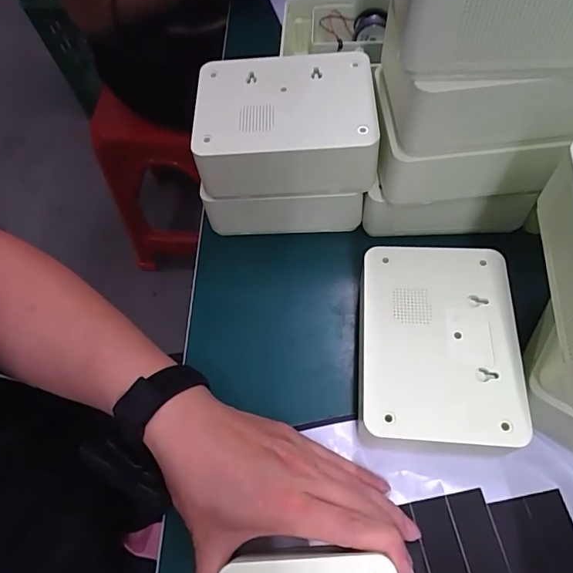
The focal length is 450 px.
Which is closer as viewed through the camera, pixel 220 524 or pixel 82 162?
pixel 220 524

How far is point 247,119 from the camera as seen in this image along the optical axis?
0.34 m

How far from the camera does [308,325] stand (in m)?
0.38

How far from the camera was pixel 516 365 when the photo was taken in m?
0.29

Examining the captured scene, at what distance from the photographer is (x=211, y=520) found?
27.3 centimetres

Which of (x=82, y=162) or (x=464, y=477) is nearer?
(x=464, y=477)

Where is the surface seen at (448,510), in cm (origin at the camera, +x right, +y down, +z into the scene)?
(11.0, 15.1, 31.0)

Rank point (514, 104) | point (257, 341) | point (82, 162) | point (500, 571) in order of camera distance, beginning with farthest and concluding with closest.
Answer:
point (82, 162)
point (257, 341)
point (500, 571)
point (514, 104)

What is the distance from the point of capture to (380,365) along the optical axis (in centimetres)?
30.6

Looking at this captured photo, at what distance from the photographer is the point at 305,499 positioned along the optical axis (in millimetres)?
272

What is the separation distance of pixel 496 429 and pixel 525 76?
0.21 metres

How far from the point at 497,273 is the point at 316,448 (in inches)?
7.06

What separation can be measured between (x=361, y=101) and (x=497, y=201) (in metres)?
0.14

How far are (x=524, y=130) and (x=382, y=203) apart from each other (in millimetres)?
114

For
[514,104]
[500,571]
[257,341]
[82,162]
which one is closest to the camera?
[514,104]

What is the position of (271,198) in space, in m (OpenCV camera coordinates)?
(-0.012, -0.073, 0.367)

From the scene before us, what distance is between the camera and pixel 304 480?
282 mm

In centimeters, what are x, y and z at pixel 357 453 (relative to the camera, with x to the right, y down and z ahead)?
(5.2, 12.2, 33.4)

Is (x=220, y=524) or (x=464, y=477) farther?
(x=464, y=477)

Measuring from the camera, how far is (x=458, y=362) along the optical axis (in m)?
0.30

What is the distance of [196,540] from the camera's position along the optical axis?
0.918 ft

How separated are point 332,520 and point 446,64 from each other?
270mm

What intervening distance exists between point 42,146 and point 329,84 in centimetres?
136.6
